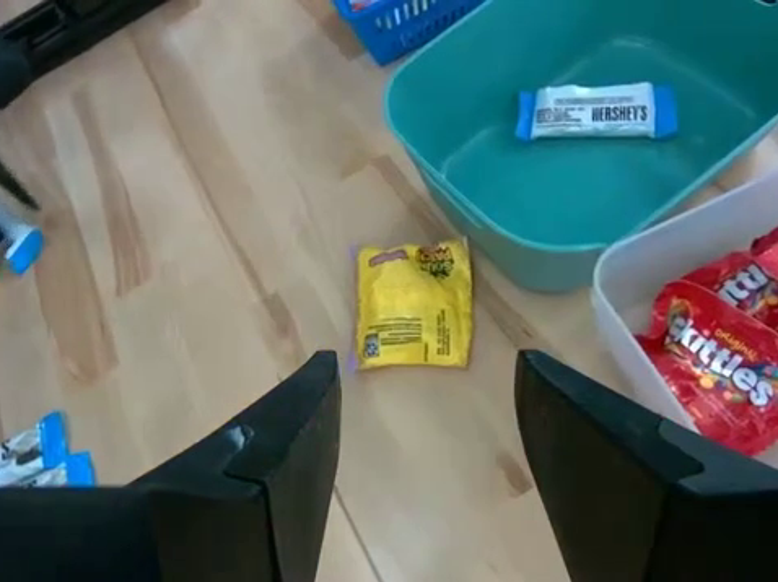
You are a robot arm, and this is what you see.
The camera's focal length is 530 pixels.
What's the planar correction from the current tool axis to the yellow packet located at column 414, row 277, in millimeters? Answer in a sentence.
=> You'd move 2 millimetres right and 41 millimetres down.
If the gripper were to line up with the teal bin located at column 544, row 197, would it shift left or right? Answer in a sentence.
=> Pretty sure it's right.
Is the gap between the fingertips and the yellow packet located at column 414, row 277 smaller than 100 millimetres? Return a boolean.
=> false
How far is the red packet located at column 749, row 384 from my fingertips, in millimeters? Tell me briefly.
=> About 192 millimetres straight-line.
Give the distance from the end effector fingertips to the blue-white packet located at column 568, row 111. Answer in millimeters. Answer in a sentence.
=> It measures 261 millimetres.
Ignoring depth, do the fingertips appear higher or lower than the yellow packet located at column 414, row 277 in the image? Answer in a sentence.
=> In the image, the fingertips appear lower than the yellow packet located at column 414, row 277.
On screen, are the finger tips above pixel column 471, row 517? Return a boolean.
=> True.
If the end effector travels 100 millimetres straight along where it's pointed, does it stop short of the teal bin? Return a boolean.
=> true
